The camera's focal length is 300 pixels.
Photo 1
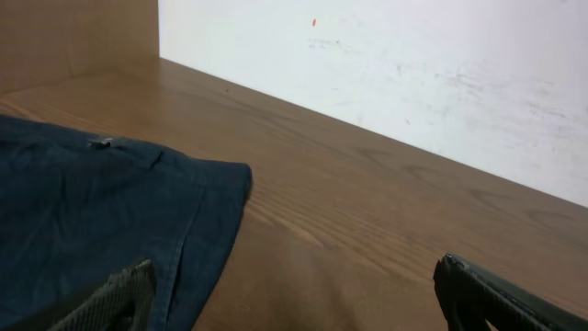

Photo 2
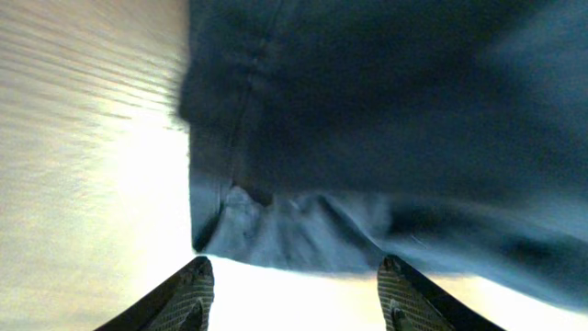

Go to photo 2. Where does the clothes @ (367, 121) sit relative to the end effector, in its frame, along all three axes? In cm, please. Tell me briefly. Shift 3.2 centimeters right, 3.3 centimeters up and 5.3 centimeters forward.
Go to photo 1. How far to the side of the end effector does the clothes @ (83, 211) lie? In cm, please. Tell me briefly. Estimate: 19.9 centimeters left.
